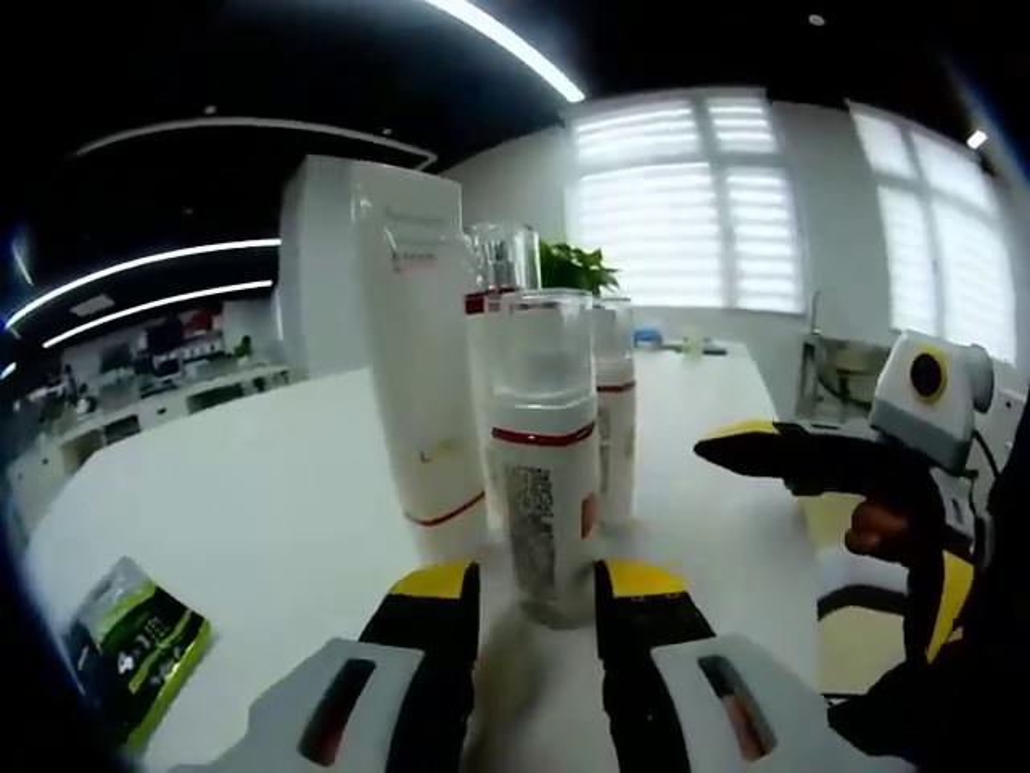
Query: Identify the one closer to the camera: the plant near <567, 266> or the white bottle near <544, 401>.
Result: the white bottle
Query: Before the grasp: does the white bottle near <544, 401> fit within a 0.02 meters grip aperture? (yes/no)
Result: no
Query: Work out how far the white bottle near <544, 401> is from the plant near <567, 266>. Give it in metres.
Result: 0.905 meters
